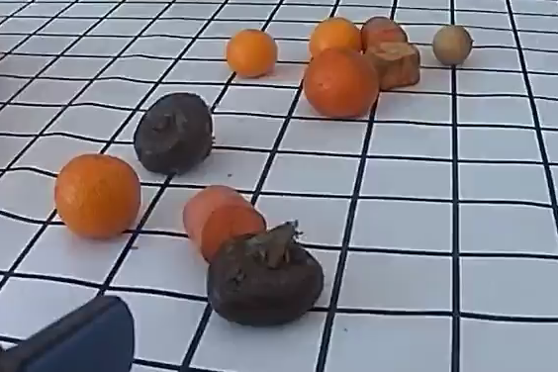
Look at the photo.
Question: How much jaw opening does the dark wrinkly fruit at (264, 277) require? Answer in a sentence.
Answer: The true width of the dark wrinkly fruit at (264, 277) is 1.7 inches.

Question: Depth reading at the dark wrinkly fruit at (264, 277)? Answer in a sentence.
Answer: The dark wrinkly fruit at (264, 277) has a depth from the camera of 10.5 inches.

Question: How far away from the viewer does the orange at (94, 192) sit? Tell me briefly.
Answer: The depth at the orange at (94, 192) is 11.9 inches.

